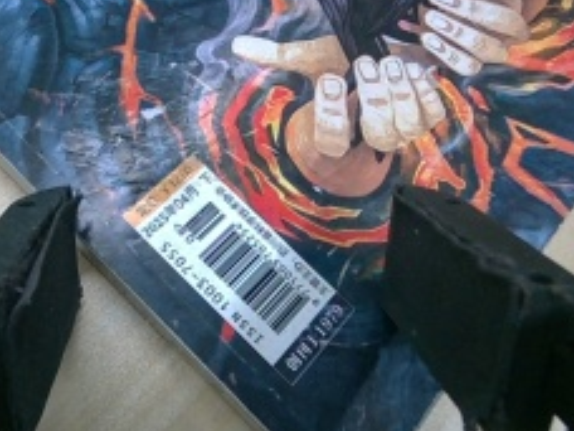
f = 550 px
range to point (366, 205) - 0.117m
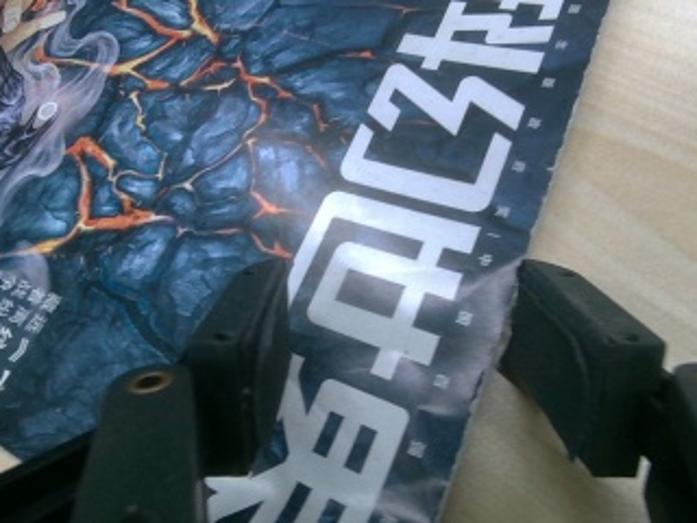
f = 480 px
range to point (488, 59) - 0.120m
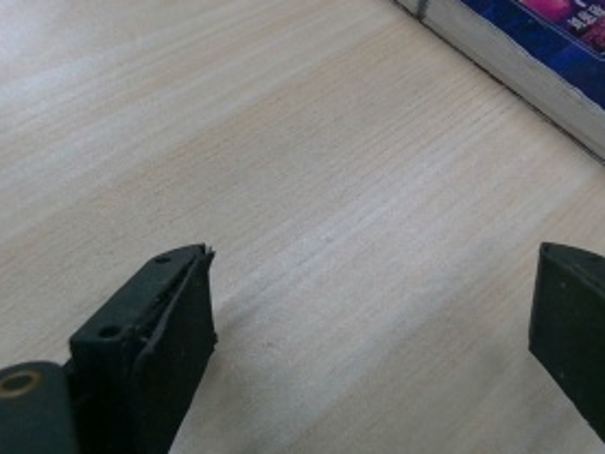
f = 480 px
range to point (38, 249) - 0.122m
